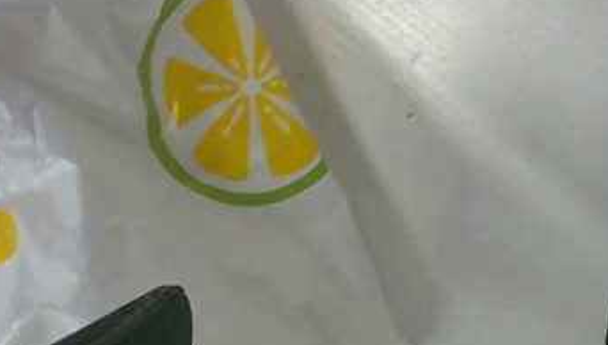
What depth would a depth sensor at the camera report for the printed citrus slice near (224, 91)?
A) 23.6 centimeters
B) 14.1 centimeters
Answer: A
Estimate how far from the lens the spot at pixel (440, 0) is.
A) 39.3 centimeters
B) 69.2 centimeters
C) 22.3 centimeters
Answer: C
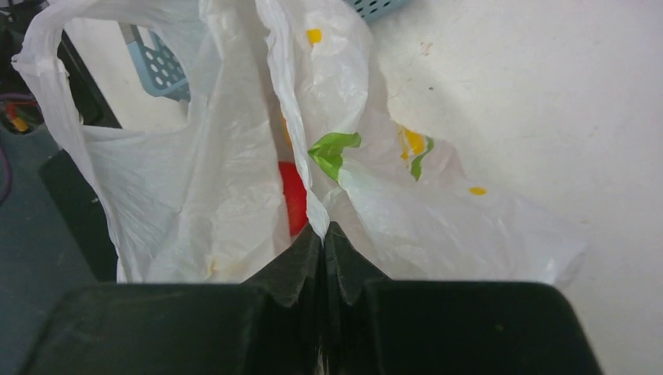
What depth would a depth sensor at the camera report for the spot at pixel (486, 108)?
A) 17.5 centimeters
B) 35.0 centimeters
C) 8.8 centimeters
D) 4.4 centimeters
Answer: B
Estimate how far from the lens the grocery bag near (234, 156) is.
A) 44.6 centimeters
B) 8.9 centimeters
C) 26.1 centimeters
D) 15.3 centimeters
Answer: C
